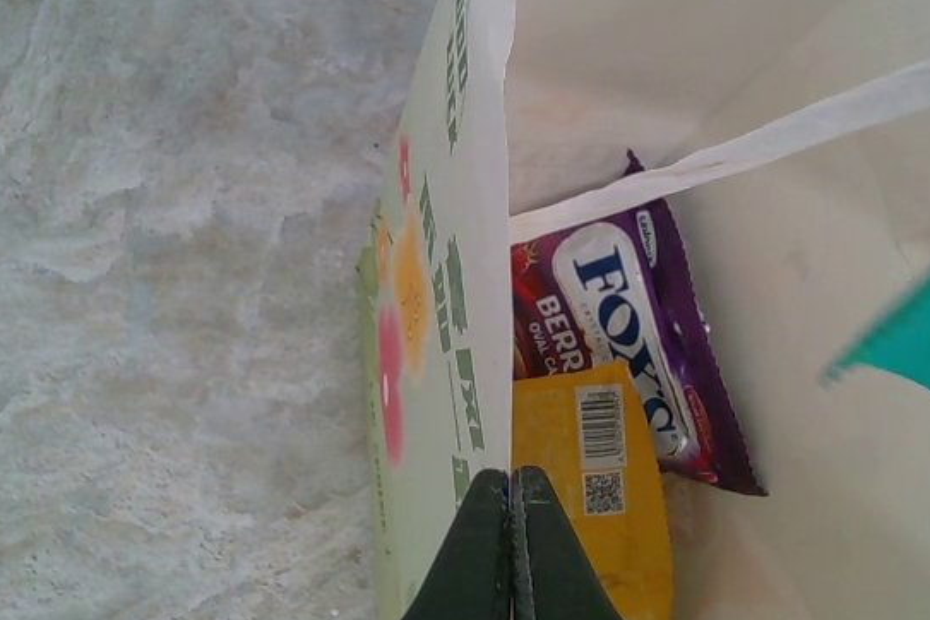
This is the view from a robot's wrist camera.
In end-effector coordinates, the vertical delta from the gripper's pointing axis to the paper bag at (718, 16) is 4.5cm up.
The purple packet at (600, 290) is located 18.2cm from the end effector's fingertips.
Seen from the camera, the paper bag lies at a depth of 23.2cm.
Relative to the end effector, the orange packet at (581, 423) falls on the right.
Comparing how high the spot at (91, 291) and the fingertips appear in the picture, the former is higher.
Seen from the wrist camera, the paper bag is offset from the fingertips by 7.3cm right.
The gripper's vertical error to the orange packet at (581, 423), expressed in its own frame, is 9.1cm down.
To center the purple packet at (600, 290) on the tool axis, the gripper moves 3.8cm right and 5.9cm down.
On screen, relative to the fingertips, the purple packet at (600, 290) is higher.
